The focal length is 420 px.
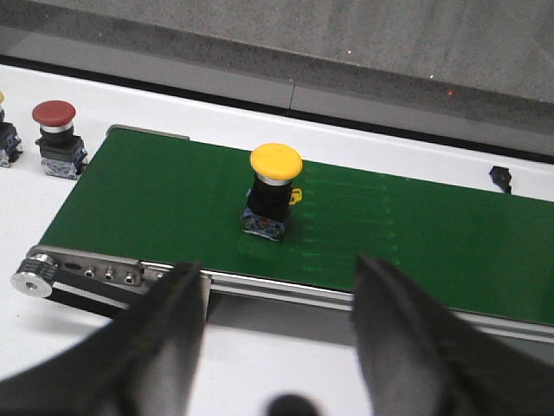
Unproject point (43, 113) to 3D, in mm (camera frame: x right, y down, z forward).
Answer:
(-226, -73, 414)

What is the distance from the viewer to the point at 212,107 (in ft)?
1.96

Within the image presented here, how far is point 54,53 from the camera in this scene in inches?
22.97

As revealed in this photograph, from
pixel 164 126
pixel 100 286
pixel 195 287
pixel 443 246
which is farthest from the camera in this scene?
pixel 164 126

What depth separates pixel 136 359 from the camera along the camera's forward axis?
7.1 cm

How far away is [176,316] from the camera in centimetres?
9.0

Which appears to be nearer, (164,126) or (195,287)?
(195,287)

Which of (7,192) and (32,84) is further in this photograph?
(32,84)

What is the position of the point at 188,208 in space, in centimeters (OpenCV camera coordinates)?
(-7.6, 1.7, 35.9)

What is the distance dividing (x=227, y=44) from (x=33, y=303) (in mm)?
363

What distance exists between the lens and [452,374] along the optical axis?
0.226 feet

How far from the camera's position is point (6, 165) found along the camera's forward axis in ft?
1.49

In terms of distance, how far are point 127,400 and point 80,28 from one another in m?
0.58

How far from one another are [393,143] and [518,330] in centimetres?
32.2

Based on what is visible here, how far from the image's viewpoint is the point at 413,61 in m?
0.56

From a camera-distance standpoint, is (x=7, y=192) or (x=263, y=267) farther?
(x=7, y=192)

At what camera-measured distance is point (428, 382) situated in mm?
76

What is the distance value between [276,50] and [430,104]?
8.62 inches

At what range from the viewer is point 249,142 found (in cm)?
55.3

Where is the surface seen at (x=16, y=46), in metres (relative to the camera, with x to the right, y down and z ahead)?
(-0.355, -0.194, 0.582)

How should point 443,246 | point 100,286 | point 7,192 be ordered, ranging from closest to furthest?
point 100,286 < point 443,246 < point 7,192

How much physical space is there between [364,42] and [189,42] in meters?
0.23

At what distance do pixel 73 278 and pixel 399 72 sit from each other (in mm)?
442
